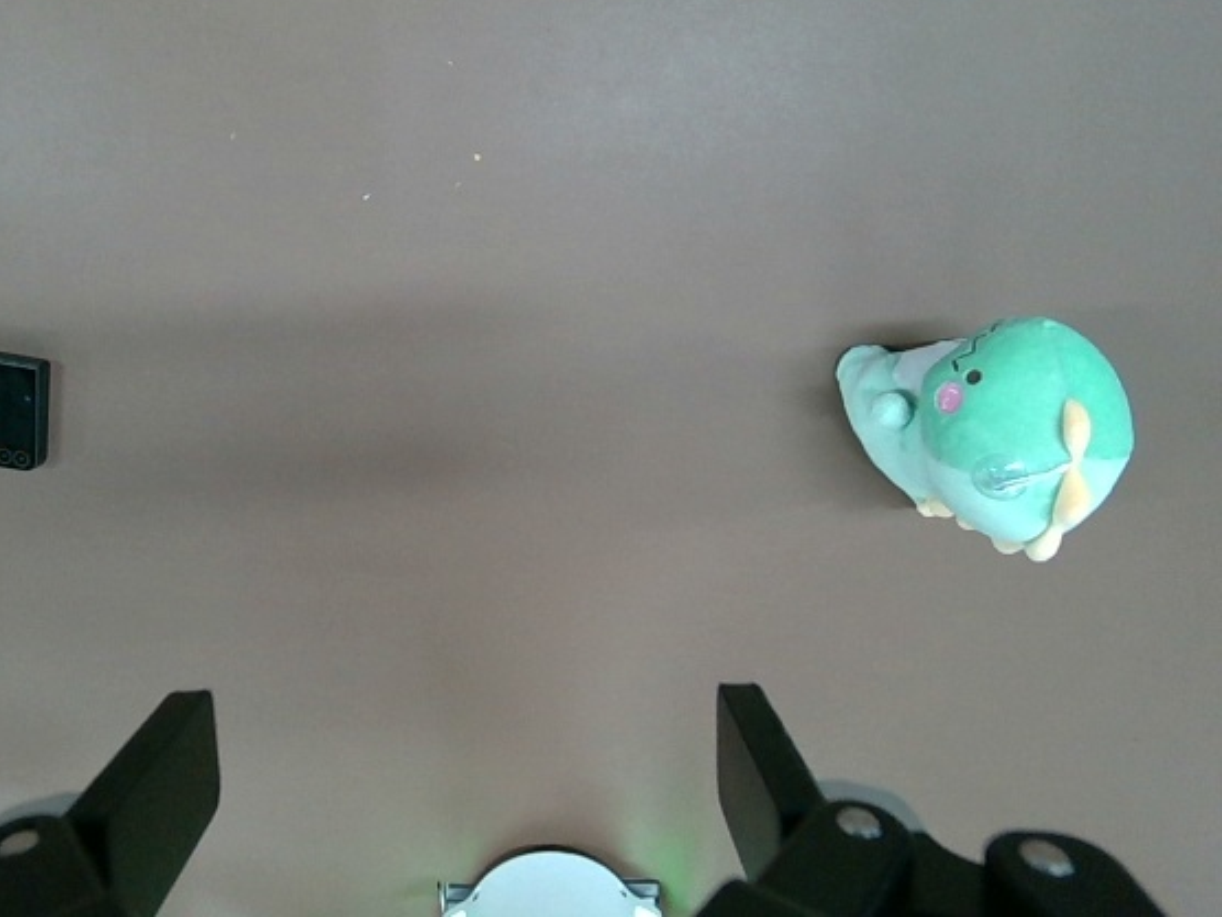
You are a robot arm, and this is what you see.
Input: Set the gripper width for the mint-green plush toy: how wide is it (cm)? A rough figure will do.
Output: ~16 centimeters
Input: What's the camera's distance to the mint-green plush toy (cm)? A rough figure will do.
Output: ~44 centimeters
